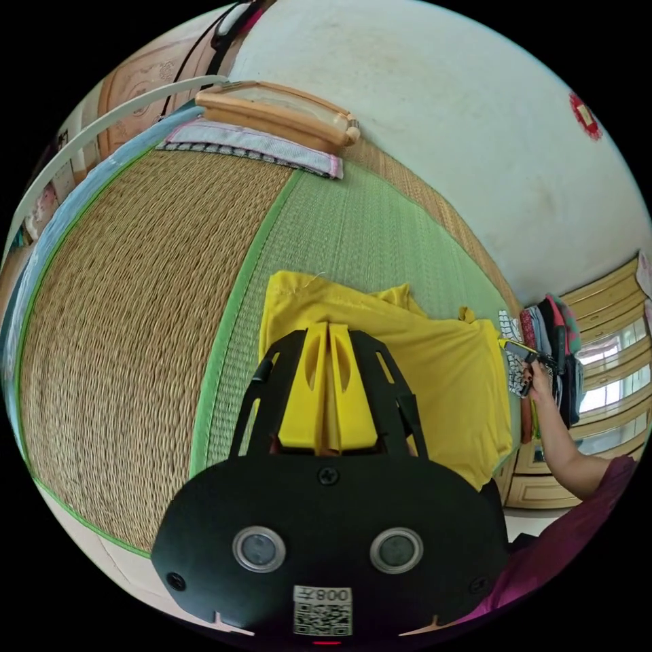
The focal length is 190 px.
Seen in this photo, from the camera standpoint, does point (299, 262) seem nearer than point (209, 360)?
No

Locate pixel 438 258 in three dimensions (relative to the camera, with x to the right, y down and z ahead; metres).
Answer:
(0.294, -0.199, 0.448)

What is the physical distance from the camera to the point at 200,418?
0.142 meters

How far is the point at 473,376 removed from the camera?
14.30 inches

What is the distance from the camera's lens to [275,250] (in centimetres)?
22.5

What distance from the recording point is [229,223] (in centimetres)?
20.5

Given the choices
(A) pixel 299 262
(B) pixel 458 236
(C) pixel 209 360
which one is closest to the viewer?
(C) pixel 209 360

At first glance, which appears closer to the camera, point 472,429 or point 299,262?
point 299,262

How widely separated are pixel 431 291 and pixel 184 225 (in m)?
0.459

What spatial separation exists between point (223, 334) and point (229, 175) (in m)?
0.264

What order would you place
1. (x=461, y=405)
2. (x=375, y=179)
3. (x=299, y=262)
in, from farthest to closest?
(x=375, y=179) → (x=461, y=405) → (x=299, y=262)

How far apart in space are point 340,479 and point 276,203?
12.62 inches

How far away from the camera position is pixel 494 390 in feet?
1.378

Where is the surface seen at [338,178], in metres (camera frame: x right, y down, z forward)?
(0.018, -0.332, 0.337)

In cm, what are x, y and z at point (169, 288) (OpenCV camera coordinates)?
(-16.9, -4.5, 15.5)

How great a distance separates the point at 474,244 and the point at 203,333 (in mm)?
1106

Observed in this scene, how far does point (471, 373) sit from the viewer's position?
0.361 meters

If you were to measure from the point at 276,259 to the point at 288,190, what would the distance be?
0.151 meters

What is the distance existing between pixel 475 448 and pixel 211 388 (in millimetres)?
527

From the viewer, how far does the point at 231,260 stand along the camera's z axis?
198 millimetres

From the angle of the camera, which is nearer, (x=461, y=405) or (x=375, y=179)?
(x=461, y=405)

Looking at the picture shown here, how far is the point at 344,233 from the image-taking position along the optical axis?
294 mm

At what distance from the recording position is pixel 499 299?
0.738 meters
